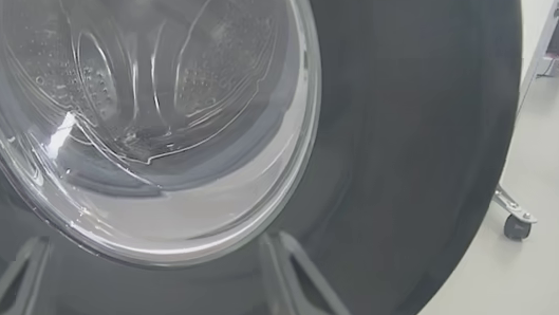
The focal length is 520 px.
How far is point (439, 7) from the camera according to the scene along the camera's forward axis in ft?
0.900

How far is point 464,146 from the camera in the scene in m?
0.281

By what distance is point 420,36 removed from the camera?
280 millimetres

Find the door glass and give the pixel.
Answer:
[141,52]

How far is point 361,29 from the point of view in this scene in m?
0.289

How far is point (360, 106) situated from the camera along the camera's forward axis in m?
0.297

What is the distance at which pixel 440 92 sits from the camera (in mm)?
281

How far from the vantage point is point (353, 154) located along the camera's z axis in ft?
1.002
